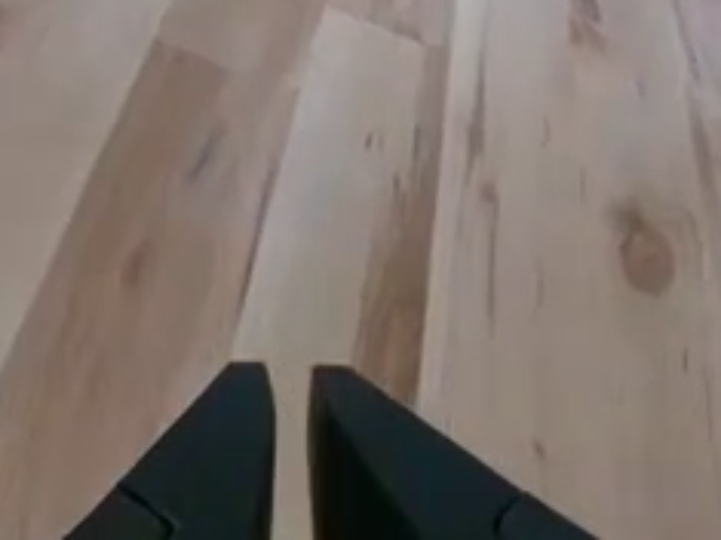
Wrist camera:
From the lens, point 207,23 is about 29.1 centimeters away.
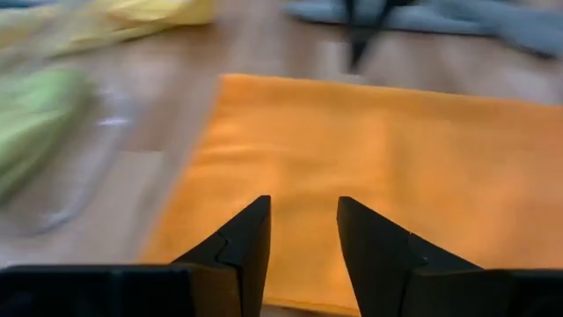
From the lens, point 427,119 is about 25.1 centimeters away.
